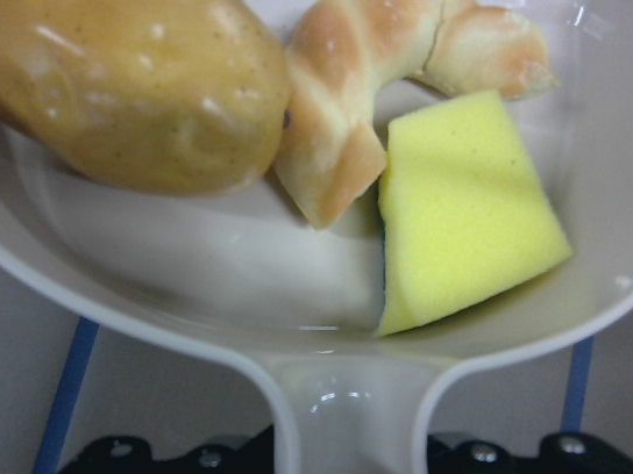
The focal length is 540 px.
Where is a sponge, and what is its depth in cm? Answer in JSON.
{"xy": [471, 223], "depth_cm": 17.6}
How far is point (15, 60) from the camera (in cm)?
13.6
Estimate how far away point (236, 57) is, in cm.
14.5
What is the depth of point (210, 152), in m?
0.151
